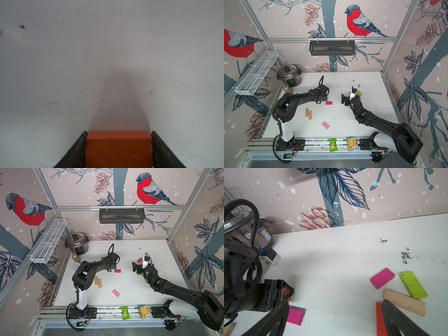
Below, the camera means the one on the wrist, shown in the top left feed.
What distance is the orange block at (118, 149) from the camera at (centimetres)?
8.1cm

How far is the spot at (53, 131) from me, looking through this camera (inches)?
4.1in

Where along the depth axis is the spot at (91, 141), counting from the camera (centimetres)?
8.3cm

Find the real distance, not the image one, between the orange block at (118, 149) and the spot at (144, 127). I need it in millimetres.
33mm

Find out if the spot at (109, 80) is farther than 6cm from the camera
yes

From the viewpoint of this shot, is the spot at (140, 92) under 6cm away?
no

